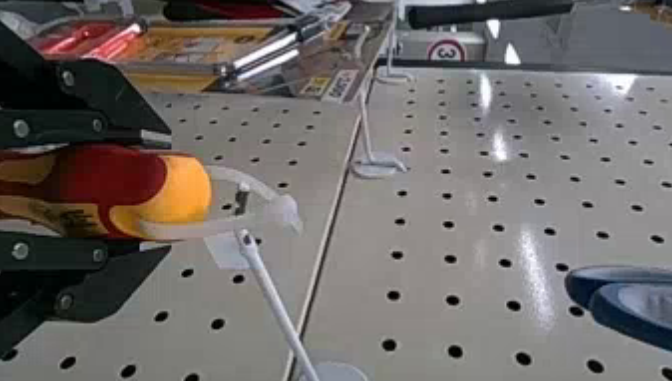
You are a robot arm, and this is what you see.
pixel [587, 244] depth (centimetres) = 23.7
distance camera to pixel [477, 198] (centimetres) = 27.6
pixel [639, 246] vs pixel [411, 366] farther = pixel [639, 246]
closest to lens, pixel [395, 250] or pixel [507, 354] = pixel [507, 354]
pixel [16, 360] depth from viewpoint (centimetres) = 19.5
